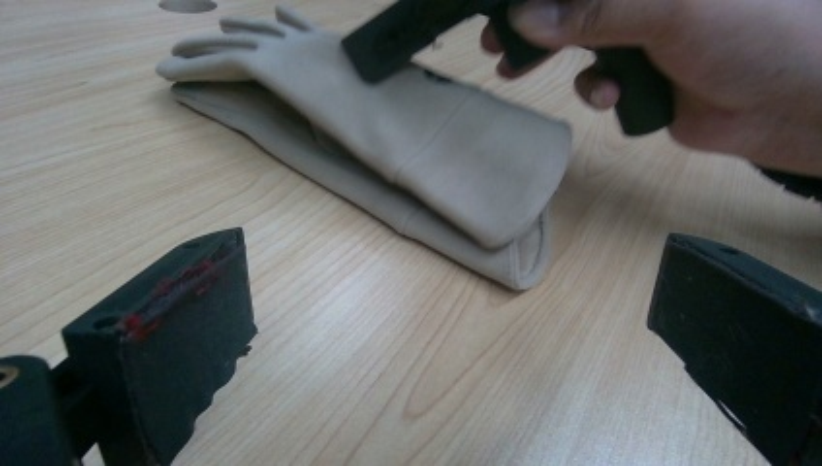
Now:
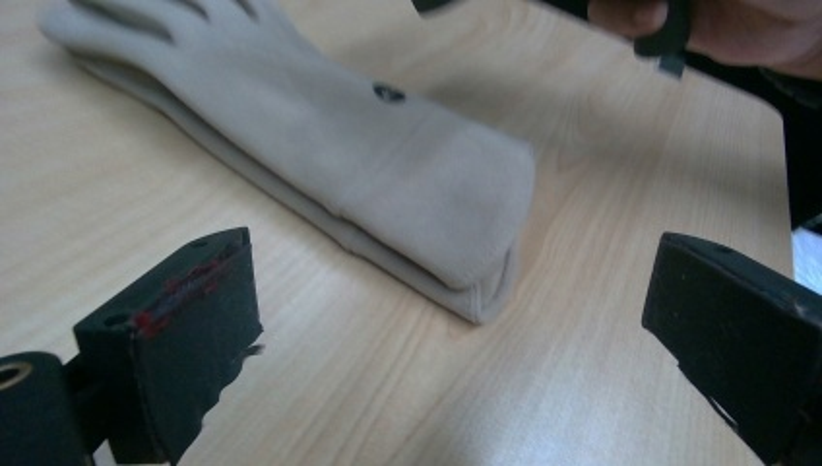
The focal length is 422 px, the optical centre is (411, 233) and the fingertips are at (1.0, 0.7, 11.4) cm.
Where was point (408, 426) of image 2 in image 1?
[455, 372]
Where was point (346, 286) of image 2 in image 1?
[398, 264]
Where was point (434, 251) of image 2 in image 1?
[474, 212]
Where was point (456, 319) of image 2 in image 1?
[497, 289]
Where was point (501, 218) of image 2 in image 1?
[534, 184]
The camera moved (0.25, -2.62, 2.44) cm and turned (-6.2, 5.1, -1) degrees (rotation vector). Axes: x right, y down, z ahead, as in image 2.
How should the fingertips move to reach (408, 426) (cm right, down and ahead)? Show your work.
In image 1: (455, 372)
Lens distortion: small
Corrected for the turn = (455, 372) rotated by (6.2, -5.1, 1) degrees = (415, 323)
Shift in y = 323 − 426 = -103 px
Pixels from centre = 323 − 233 = 90 px
Depth = (focal length × move down − pixels from centre × move ahead) / shift = (422 × (-2.62) − 90 × 2.44) / (-103) = (-1105.64 − 219.6) / (-103) = -1325.24 / (-103) = 12.9 cm
Right of the camera = (x − centre x) × depth / focal length = (408 − 411) × 12.9 / 422 = -0.1 cm
Down from the camera = (y − centre y) × depth / focal length = (426 − 233) × 12.9 / 422 = 5.9 cm
From the fingertips = (right, down, depth) − fingertips = (-0.1, 5.9, 12.9) − (1.0, 0.7, 11.4) = (-1.1, 5.2, 1.5) cm
Is that point where the fingertips would close? no
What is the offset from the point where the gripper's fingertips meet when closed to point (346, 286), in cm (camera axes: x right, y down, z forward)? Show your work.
In image 1: (398, 264)
Lens distortion: small
Corrected for the turn = (398, 264) rotated by (6.2, -5.1, 1) degrees = (360, 218)
Shift in y = 218 − 286 = -68 px
Pixels from centre = 218 − 233 = -15 px
Depth = (focal length × move down − pixels from centre × move ahead) / shift = (422 × (-2.62) − (-15) × 2.44) / (-68) = (-1105.64 − (-36.6)) / (-68) = -1069.04 / (-68) = 15.7 cm
Right of the camera = (x − centre x) × depth / focal length = (346 − 411) × 15.7 / 422 = -2.4 cm
Down from the camera = (y − centre y) × depth / focal length = (286 − 233) × 15.7 / 422 = 2.0 cm
From the fingertips = (right, down, depth) − fingertips = (-2.4, 2.0, 15.7) − (1.0, 0.7, 11.4) = (-3.4, 1.3, 4.3) cm
Is that point where the fingertips would close? no
